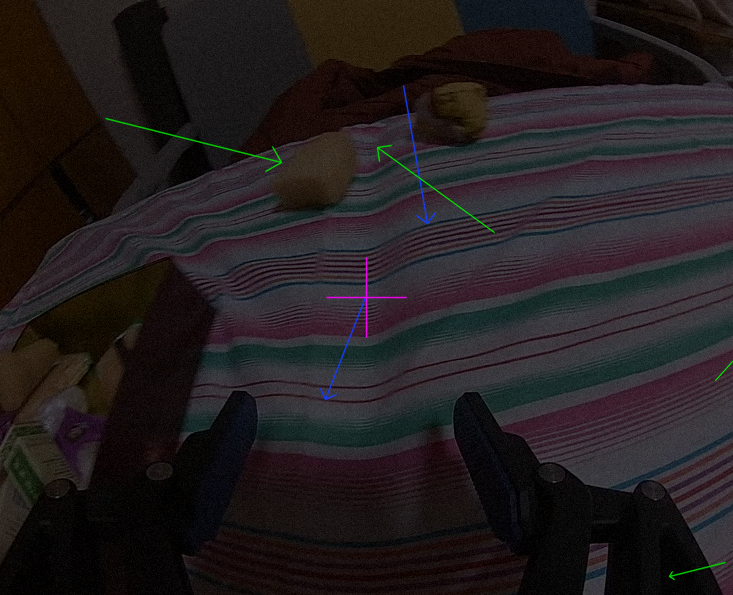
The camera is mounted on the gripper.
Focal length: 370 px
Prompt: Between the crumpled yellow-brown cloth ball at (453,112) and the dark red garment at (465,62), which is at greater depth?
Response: The dark red garment

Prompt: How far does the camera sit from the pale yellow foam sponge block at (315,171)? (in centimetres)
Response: Roughly 26.3 cm

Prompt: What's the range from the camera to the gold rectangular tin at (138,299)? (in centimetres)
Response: Roughly 25.2 cm

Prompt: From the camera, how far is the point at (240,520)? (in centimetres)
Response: Roughly 13.9 cm

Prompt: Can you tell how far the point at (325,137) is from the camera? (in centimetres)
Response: Roughly 29.1 cm

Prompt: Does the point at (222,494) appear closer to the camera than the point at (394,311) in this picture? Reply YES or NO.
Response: YES

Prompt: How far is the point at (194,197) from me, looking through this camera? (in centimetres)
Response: Roughly 40.7 cm

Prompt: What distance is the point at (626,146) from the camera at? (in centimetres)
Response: Roughly 23.9 cm

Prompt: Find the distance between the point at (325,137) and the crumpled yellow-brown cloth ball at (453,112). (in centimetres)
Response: Roughly 10.9 cm

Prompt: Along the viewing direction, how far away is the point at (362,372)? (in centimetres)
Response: Roughly 18.4 cm

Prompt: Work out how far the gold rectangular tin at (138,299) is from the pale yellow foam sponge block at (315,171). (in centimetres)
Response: Roughly 16.9 cm

